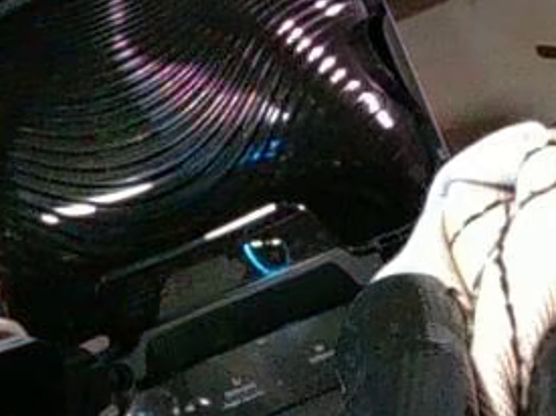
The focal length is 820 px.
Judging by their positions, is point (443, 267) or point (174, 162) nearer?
point (443, 267)

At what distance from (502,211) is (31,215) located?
717mm

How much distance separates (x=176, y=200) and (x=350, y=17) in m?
0.223

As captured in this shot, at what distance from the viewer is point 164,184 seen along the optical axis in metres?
0.743

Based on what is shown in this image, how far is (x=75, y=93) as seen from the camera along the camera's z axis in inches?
30.06

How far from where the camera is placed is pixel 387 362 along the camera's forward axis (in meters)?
0.074

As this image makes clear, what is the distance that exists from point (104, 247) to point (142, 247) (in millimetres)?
33

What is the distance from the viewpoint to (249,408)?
814mm

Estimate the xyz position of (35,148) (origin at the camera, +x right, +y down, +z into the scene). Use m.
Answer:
(-0.210, -0.052, 0.770)

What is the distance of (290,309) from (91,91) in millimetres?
265

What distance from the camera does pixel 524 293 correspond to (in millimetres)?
80

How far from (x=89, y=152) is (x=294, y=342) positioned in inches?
10.07

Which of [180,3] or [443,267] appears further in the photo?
[180,3]

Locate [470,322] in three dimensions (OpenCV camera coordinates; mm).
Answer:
(20, 12, 83)

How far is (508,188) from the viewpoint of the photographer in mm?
98

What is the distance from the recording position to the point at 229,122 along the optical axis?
730mm

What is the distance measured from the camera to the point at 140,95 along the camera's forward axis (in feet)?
2.452

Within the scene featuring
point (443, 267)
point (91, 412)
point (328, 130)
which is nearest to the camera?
point (443, 267)

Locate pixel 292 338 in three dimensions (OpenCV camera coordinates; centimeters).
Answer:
(1.5, 12.6, 79.9)

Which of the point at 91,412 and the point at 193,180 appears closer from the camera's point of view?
the point at 91,412

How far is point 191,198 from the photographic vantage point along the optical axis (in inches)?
29.23

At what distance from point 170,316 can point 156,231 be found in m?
0.091

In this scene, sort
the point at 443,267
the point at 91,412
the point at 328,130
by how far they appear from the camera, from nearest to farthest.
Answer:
the point at 443,267 → the point at 91,412 → the point at 328,130
